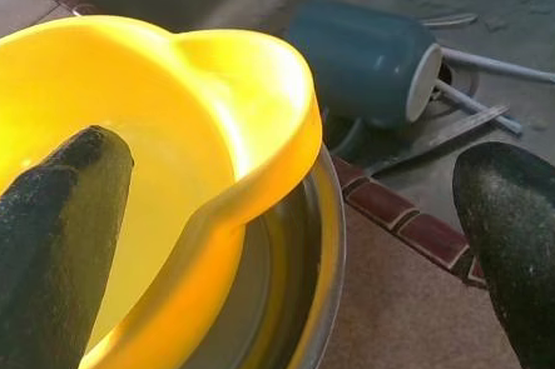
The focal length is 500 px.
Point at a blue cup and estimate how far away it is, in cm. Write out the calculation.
Location: (367, 65)
Opposite edges: (343, 116), (373, 10)
Size in pixels = sqrt((373 - 343)^2 + (116 - 10)^2) = 110 px
Actual size: about 7.5 cm
Distance from the camera = focal length * actual size / size in pixels = 500 * 7.5 / 110 = 34.1 cm
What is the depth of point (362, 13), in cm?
33.9
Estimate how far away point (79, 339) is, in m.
0.07
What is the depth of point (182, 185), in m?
0.14
